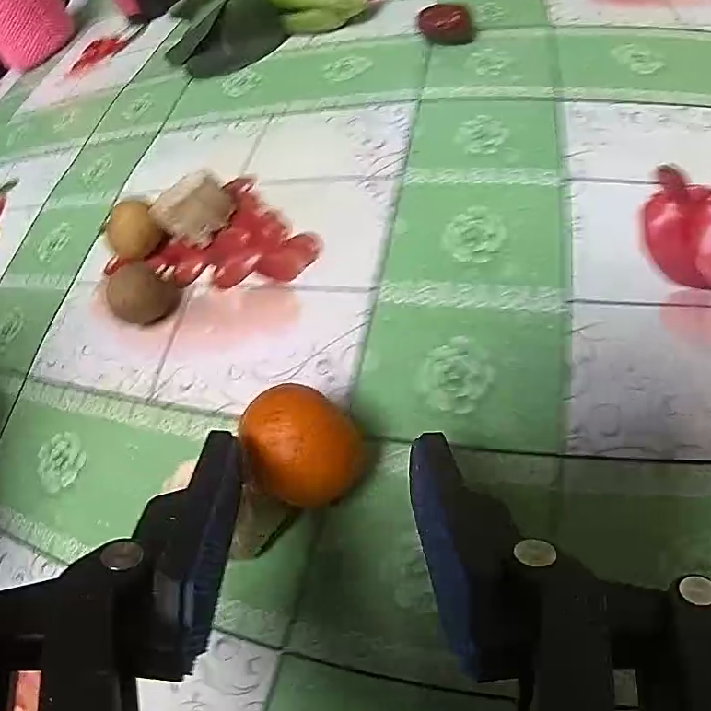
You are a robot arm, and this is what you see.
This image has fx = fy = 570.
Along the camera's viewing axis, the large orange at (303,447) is 12.4 cm out.
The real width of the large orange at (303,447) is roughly 3.1 cm.
